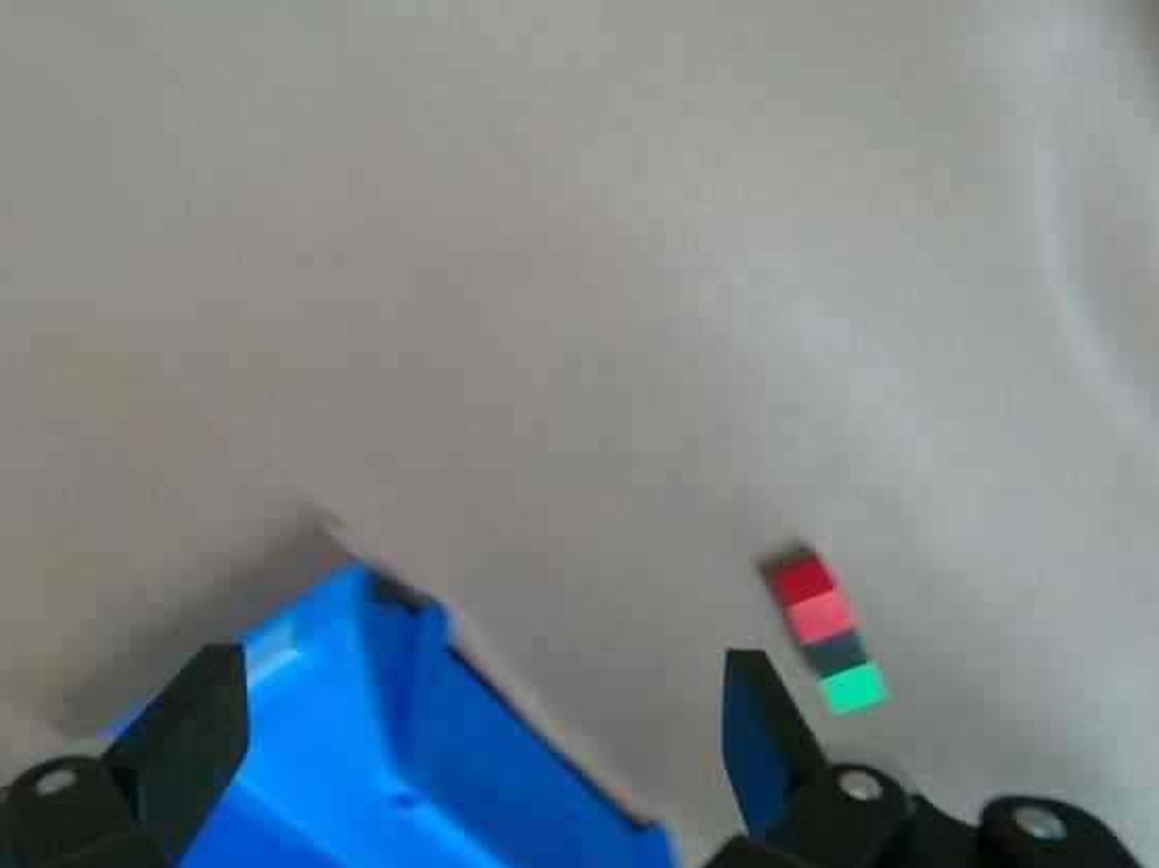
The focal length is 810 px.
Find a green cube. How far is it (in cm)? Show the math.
Location: (854, 689)
Edge pixels: (828, 699), (880, 679)
Size in pixels = sqrt((880 - 828)**2 + (699 - 679)**2) = 56 px
Physical size ~ 3.6 cm
Depth = focal length * physical size / size in pixels = 810 * 3.6 / 56 = 52.1 cm
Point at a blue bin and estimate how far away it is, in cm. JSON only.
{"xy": [390, 772], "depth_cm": 38.3}
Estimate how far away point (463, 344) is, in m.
0.454
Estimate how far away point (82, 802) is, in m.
0.100
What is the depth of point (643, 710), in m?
0.547
